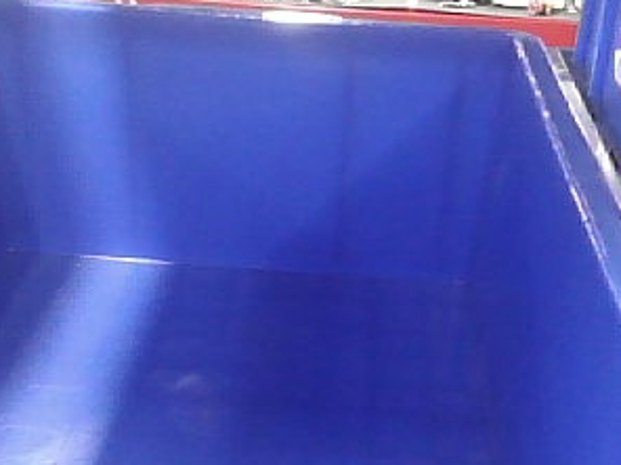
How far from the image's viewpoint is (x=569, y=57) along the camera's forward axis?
1.094 meters

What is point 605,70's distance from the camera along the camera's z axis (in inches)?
38.57

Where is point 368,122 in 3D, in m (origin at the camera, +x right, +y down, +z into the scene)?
(0.036, -0.069, 0.654)

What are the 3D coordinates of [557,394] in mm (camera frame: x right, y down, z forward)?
(100, 66, 418)

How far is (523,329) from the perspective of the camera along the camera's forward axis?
0.503 m

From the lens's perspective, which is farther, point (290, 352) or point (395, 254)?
point (395, 254)

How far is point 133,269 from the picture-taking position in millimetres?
685

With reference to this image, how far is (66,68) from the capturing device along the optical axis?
0.649 m

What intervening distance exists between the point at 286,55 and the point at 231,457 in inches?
10.07

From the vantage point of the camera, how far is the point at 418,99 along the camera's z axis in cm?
64.7

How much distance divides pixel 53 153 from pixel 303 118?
162 millimetres

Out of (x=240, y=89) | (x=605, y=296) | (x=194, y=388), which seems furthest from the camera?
(x=240, y=89)

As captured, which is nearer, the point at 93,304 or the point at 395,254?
the point at 93,304

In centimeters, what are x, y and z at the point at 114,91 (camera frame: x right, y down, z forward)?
(-12.2, -8.8, 65.3)

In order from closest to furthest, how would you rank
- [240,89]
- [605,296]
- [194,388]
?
1. [605,296]
2. [194,388]
3. [240,89]

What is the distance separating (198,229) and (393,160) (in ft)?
0.447

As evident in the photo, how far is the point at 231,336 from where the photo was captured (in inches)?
24.40

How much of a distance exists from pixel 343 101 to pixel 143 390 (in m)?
0.219

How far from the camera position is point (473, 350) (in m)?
0.616

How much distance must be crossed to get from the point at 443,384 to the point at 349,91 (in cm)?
19.2

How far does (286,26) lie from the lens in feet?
2.090

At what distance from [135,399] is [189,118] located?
192 mm

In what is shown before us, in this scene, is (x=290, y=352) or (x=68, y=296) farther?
(x=68, y=296)
